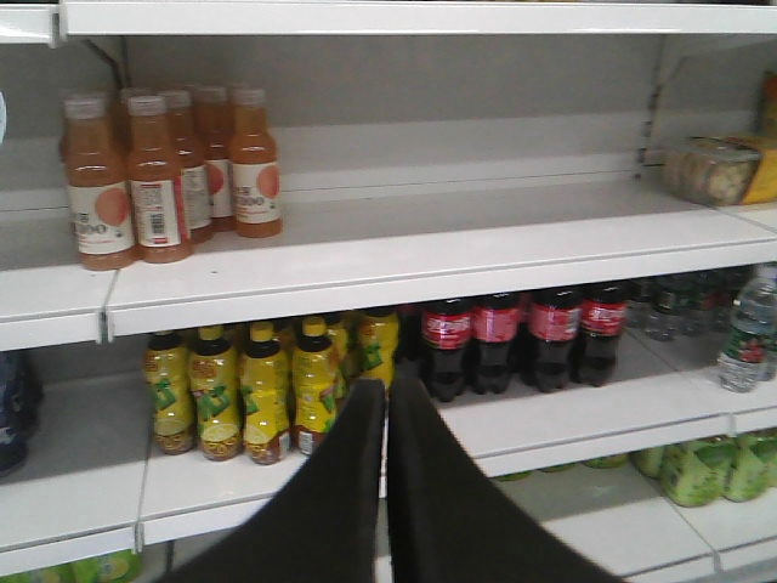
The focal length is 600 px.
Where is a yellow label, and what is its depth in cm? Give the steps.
Position in the image: (165, 375)
Edges: (151, 393), (188, 389)
Span in pixels = sqrt((188 - 151)^2 + (393 - 389)^2) = 37 px
Physical span: about 4.9 cm
Depth = focal length * physical span / span in pixels = 600 * 4.9 / 37 = 79.5 cm
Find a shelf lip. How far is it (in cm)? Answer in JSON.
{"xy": [88, 17], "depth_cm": 51.8}
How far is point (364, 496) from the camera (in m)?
0.076
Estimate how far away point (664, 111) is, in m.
1.106
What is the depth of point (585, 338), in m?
0.981
